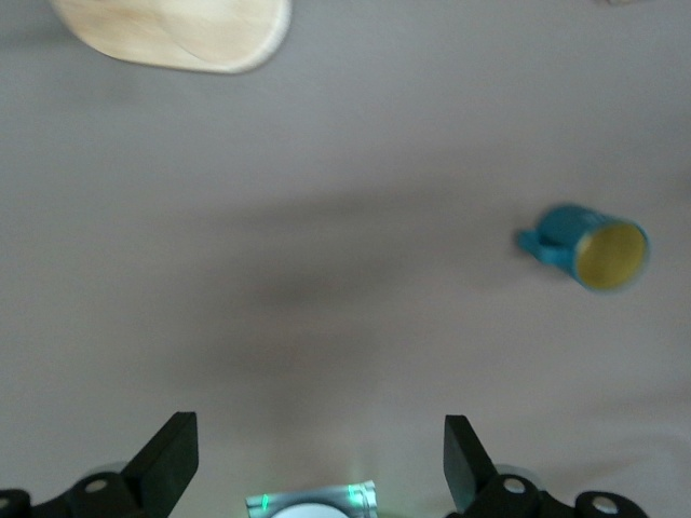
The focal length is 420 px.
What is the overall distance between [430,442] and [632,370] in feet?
1.005

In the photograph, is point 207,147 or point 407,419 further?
point 407,419

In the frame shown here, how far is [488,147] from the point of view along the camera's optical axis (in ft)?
1.541

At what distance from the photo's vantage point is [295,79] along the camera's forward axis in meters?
0.432

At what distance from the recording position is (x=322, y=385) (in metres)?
0.561

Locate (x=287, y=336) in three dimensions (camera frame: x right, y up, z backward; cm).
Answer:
(-7.8, -9.2, -53.2)

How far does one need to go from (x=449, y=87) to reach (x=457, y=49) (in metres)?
0.038

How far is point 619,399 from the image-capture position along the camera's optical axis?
60.8 centimetres

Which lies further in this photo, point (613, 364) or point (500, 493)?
point (613, 364)

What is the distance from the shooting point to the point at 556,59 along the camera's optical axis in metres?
0.443

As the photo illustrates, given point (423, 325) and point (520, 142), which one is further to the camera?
point (423, 325)

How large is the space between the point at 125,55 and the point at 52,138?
0.121 metres

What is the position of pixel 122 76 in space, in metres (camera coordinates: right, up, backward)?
(-0.229, 0.190, -0.420)

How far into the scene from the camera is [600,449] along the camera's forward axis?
63.7cm

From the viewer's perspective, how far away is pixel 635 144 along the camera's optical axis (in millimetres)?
481

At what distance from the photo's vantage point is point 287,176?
18.30 inches

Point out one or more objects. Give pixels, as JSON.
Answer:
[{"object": "cup", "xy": [588, 246]}]

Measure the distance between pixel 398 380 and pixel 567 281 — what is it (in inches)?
10.04
